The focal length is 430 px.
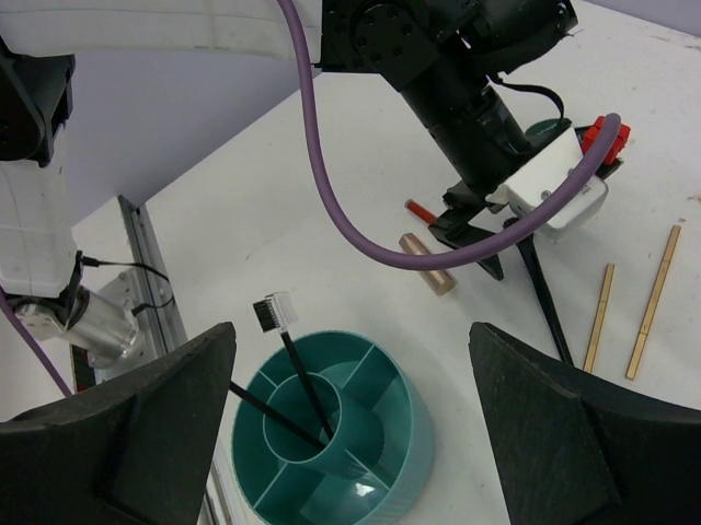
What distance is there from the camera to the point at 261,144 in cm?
69.4

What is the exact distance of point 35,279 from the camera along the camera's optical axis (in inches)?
16.45

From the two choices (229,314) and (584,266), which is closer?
(584,266)

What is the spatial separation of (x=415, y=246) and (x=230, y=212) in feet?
1.006

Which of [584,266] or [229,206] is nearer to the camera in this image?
[584,266]

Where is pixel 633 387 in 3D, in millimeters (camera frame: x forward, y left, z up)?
(338, -220, -97)

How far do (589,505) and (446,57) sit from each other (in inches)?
10.26

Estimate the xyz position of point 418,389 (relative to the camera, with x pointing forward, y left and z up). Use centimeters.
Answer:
(39.9, -5.8, -11.5)

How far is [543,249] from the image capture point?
42.6 centimetres

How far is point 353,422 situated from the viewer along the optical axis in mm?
308

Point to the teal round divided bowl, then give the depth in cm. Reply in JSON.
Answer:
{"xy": [412, 448], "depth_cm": 29.7}

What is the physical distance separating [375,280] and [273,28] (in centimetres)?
28.7

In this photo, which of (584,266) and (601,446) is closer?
(601,446)

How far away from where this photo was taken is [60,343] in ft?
1.998

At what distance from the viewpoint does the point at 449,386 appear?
1.282ft

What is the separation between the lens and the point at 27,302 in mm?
440

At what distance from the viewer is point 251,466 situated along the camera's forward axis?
341mm

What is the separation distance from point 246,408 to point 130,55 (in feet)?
1.831
